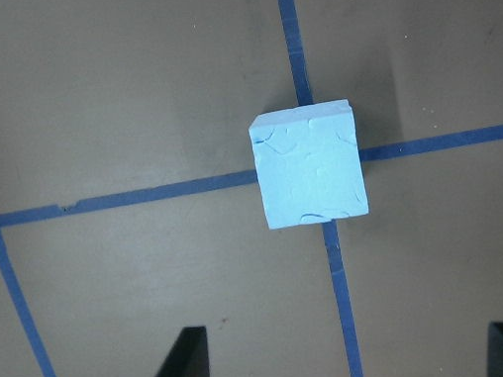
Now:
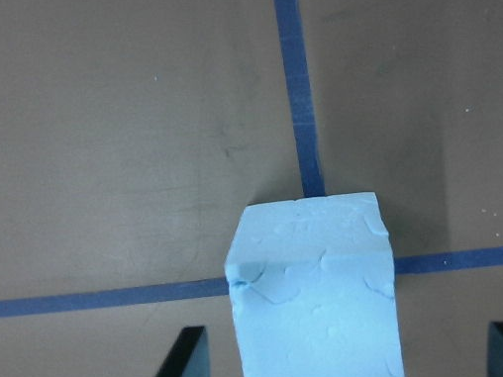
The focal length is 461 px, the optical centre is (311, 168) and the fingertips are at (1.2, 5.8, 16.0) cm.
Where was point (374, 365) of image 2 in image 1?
[348, 194]
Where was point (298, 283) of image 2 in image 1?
[295, 138]
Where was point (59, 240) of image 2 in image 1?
[128, 149]
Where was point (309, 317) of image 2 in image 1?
[303, 162]
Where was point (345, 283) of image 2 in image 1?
[325, 136]
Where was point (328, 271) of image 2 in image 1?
[314, 129]
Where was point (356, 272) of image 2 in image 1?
[332, 128]
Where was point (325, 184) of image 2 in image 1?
[312, 95]
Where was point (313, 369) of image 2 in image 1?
[308, 199]
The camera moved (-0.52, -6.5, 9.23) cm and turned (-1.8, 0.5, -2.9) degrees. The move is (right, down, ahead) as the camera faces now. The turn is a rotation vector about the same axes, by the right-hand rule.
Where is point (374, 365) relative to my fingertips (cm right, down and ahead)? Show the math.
Same point in image 1: (348, 194)
Lens distortion: small
Corrected for the turn = (348, 194) rotated by (1.8, -0.5, 2.9) degrees = (343, 181)
Shift in y = 181 − 365 = -184 px
Pixels from centre = 181 − 168 = 13 px
Depth = (focal length × move down − pixels from centre × move ahead) ÷ shift = (461 × (-6.5) − 13 × 9.23) ÷ (-184) = (-2996.5 − 119.99) ÷ (-184) = -3116.49 ÷ (-184) = 16.9 cm
Right of the camera = (x − centre x) × depth ÷ focal length = (374 − 311) × 16.9 ÷ 461 = 2.3 cm
Down from the camera = (y − centre y) × depth ÷ focal length = (365 − 168) × 16.9 ÷ 461 = 7.2 cm
Offset = (right, down, depth) − fingertips = (2.3, 7.2, 16.9) − (1.2, 5.8, 16.0) = (1.1, 1.4, 0.9) cm
Between the fingers? maybe
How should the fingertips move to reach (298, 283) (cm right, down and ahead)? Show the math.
Same point in image 1: (295, 138)
Lens distortion: small
Corrected for the turn = (295, 138) rotated by (1.8, -0.5, 2.9) degrees = (293, 123)
Shift in y = 123 − 283 = -160 px
Pixels from centre = 123 − 168 = -45 px
Depth = (focal length × move down − pixels from centre × move ahead) ÷ shift = (461 × (-6.5) − (-45) × 9.23) ÷ (-160) = (-2996.5 − (-415.35)) ÷ (-160) = -2581.15 ÷ (-160) = 16.1 cm
Right of the camera = (x − centre x) × depth ÷ focal length = (298 − 311) × 16.1 ÷ 461 = -0.5 cm
Down from the camera = (y − centre y) × depth ÷ focal length = (283 − 168) × 16.1 ÷ 461 = 4.0 cm
Offset = (right, down, depth) − fingertips = (-0.5, 4.0, 16.1) − (1.2, 5.8, 16.0) = (-1.7, -1.8, 0.1) cm
Between the fingers? maybe
